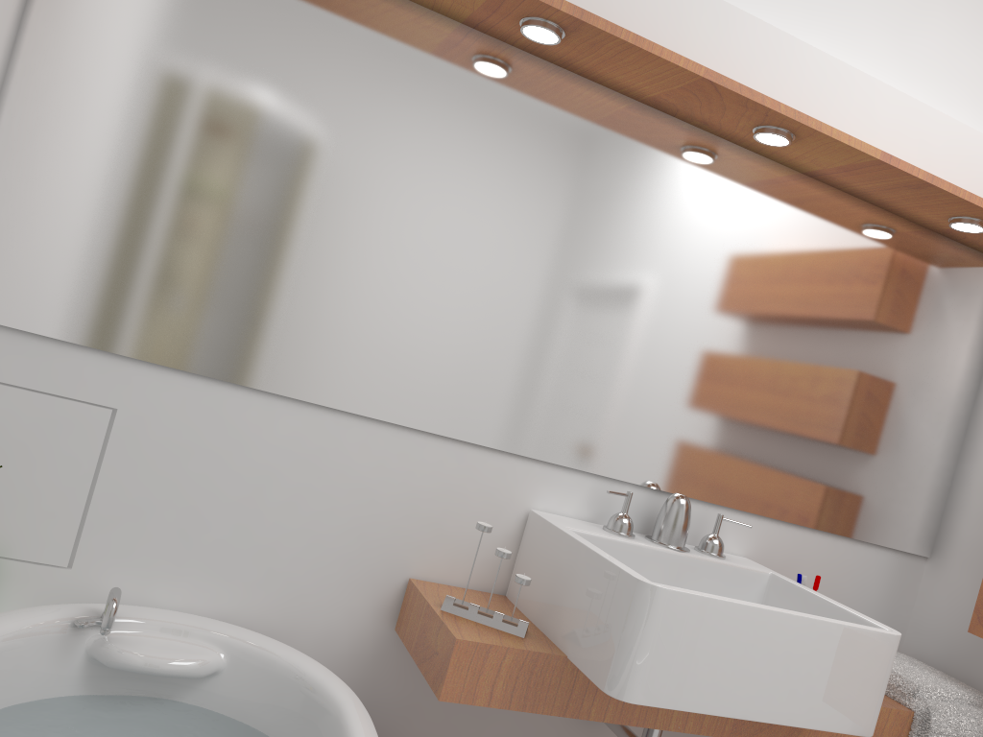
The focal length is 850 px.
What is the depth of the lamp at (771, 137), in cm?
198.0
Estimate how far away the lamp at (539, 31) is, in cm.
176.3
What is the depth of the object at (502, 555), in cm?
177.9
